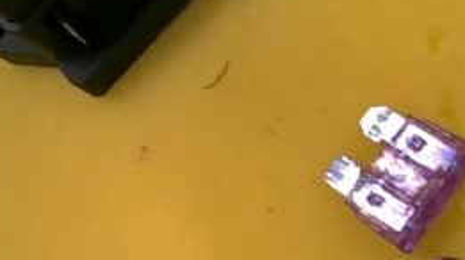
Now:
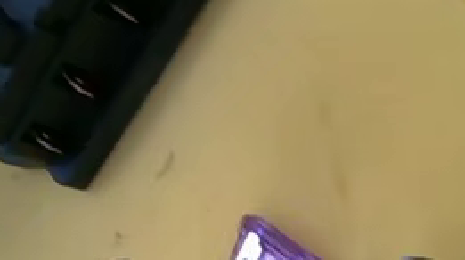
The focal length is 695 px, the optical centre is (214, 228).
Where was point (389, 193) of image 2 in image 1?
out of view
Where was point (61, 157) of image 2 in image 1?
[83, 51]
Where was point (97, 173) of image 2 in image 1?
[121, 76]
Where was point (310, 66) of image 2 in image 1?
out of view
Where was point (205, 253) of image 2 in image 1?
[264, 180]
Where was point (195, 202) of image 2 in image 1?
[254, 120]
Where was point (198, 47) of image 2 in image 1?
out of view
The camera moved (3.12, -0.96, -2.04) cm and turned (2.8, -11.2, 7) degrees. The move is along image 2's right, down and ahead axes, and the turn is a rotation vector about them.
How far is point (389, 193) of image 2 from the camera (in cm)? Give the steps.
In image 1: out of view, so can't triangulate
Depth ≈ 10.9 cm
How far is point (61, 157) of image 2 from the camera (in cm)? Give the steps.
In image 1: (83, 51)
Lens distortion: small
With the camera's turn undone = (83, 51) rotated by (-2.8, 11.2, -7) degrees = (203, 98)
Shift in x = 203 - 61 = 142 px
Pixels from centre = 203 - 214 = -11 px
Depth = (focal length · move right - pixels from centre · move ahead) / shift = (695 · 3.12 - (-11) · (-2.04)) / 142 = (2168.4 - 22.44) / 142 = 2145.96 / 142 = 15.1 cm
